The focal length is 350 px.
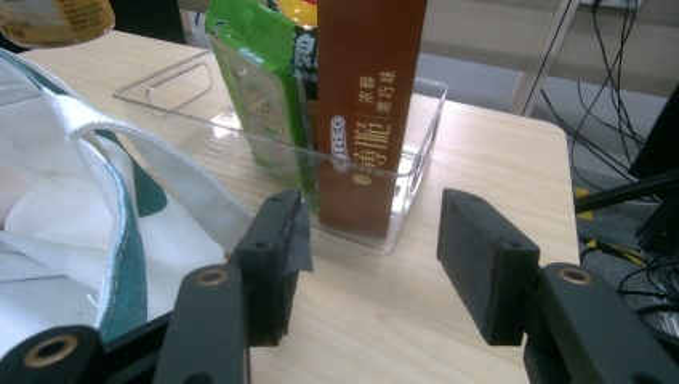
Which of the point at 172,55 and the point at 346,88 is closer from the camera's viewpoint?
the point at 346,88

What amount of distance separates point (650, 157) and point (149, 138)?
56.85 inches

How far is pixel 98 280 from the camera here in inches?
8.82

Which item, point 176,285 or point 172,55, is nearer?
point 176,285

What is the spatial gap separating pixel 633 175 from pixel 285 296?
1508 millimetres

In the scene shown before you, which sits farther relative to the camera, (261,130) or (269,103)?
(261,130)

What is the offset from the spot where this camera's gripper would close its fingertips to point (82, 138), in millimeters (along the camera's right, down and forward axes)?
(-96, -25, 5)

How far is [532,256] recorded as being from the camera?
70 millimetres

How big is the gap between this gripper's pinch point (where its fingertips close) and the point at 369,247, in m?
0.164

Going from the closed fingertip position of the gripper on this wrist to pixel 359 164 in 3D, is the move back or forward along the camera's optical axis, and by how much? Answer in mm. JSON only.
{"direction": "forward", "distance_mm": 109}

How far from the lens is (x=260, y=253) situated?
0.071m

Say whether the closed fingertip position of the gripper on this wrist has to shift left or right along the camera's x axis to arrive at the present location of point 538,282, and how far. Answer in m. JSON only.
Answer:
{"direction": "right", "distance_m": 0.031}

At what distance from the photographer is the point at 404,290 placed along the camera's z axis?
24.4cm

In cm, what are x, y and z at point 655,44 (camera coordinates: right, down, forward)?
(107.4, -50.6, 117.8)

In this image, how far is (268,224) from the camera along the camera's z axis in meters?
0.082

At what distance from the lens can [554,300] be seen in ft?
0.200

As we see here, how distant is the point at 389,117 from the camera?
202mm

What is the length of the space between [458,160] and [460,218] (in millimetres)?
297

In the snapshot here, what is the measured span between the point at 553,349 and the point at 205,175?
0.131 m

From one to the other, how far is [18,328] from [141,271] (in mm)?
177

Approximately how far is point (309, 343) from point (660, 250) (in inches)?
52.88

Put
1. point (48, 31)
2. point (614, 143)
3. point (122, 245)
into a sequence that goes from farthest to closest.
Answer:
1. point (614, 143)
2. point (48, 31)
3. point (122, 245)

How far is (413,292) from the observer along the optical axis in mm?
243

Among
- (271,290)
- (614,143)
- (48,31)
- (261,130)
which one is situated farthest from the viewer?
(614,143)

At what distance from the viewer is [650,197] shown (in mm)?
1279

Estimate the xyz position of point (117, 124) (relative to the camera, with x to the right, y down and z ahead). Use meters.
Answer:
(-0.077, -0.024, 0.121)

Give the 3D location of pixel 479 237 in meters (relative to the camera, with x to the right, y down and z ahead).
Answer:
(0.032, 0.010, 0.079)
